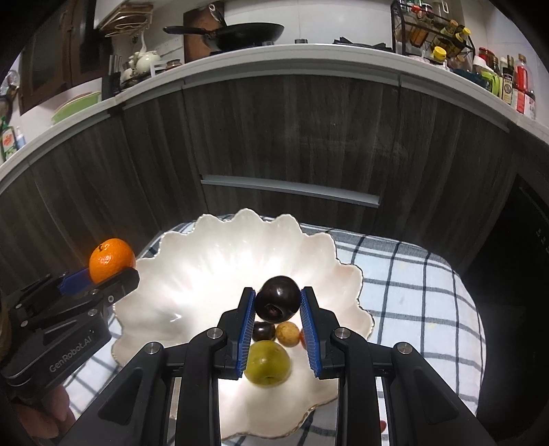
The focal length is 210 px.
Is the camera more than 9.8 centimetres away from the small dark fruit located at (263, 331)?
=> yes
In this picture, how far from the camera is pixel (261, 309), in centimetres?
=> 11.0 centimetres
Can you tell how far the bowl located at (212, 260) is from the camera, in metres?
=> 0.297 metres
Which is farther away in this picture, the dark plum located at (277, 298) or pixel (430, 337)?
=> pixel (430, 337)
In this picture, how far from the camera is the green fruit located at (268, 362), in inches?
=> 6.5 inches
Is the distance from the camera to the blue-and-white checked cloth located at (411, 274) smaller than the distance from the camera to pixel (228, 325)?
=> no
